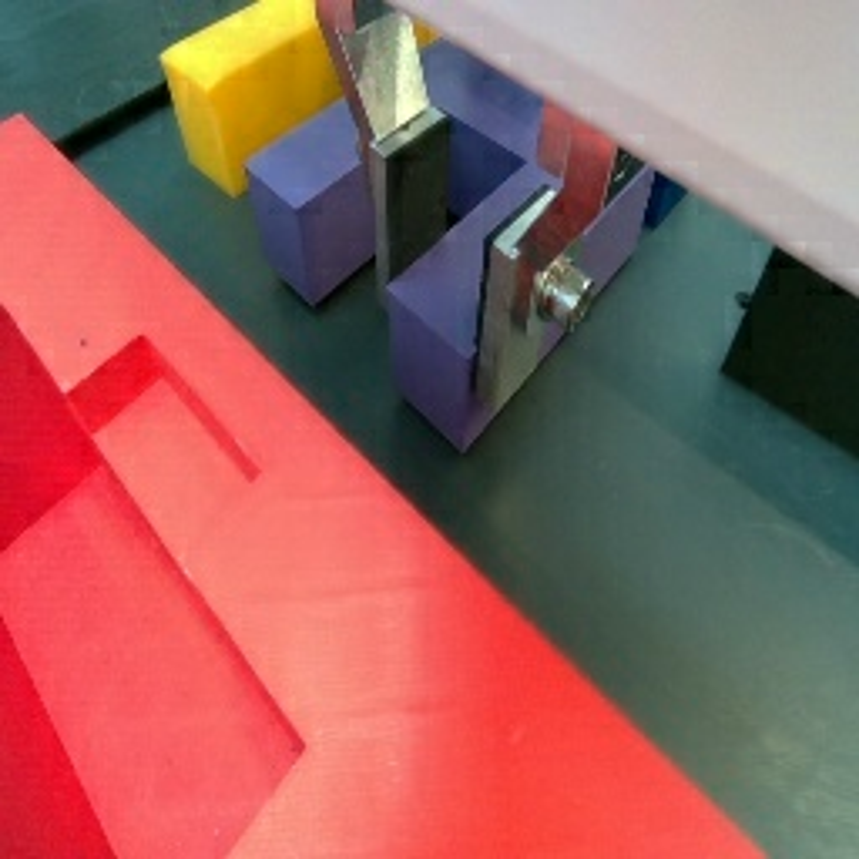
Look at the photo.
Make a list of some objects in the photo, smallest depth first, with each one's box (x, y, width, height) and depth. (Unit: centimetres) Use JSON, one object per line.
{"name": "red plastic tray", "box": [0, 117, 762, 742], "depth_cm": 7.7}
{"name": "blue block", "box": [644, 174, 44, 54], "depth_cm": 20.1}
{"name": "yellow block", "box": [161, 0, 178, 195], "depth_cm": 21.0}

